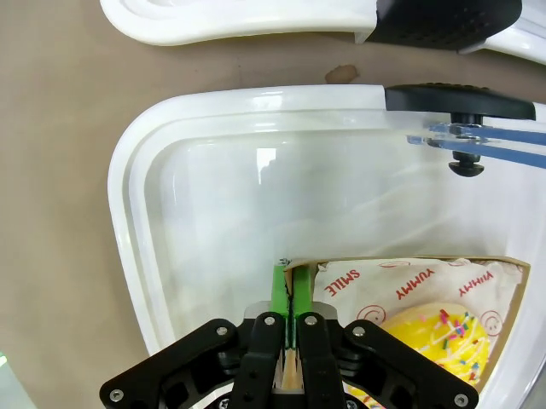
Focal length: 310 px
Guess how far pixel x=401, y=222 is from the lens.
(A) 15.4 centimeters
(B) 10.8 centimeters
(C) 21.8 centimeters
(A)

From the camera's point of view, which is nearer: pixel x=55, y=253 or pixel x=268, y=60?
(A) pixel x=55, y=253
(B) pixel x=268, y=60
(B)

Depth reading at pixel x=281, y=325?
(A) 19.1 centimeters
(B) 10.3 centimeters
(B)

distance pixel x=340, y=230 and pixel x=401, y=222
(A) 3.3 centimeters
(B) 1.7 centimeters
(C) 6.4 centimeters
(A)

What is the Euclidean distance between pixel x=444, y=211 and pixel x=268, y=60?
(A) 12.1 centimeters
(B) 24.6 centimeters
(A)

